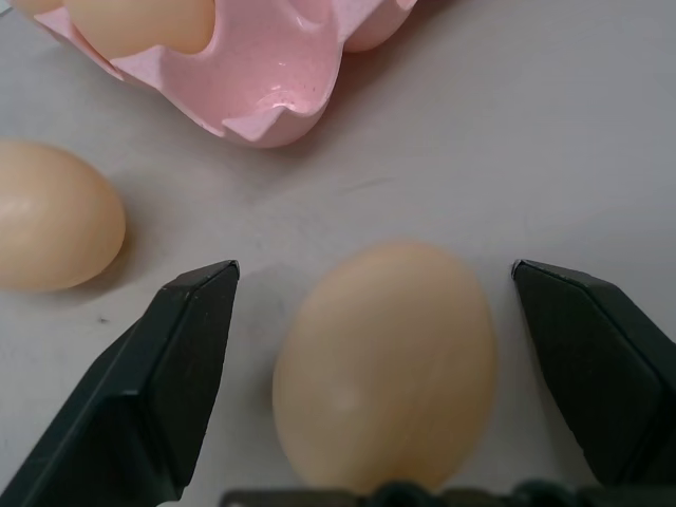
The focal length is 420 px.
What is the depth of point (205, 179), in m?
0.135
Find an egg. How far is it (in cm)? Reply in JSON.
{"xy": [386, 364], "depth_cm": 6.9}
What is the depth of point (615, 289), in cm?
7.5
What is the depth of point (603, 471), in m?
0.069
